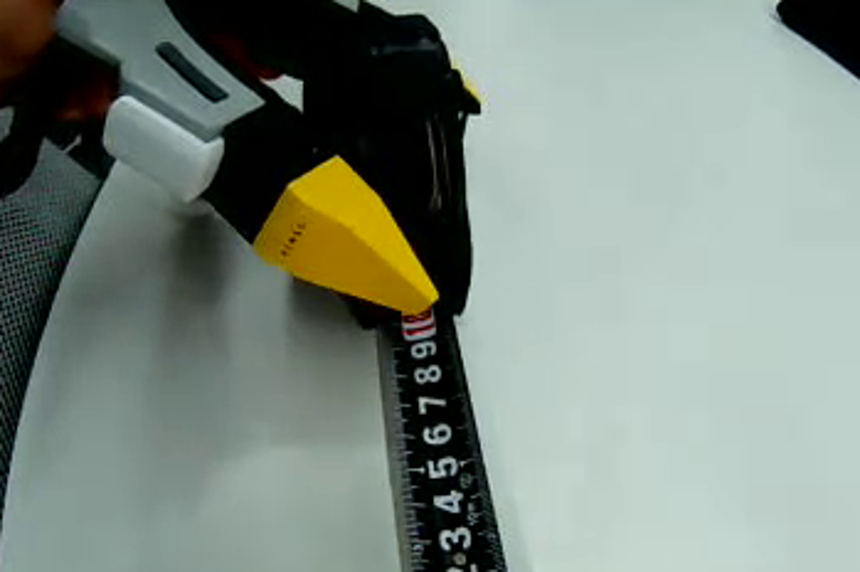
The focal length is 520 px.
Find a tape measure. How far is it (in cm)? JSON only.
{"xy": [457, 570], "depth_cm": 11.3}
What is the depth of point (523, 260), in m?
0.193
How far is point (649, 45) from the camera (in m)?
0.297
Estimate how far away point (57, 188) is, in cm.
24.0
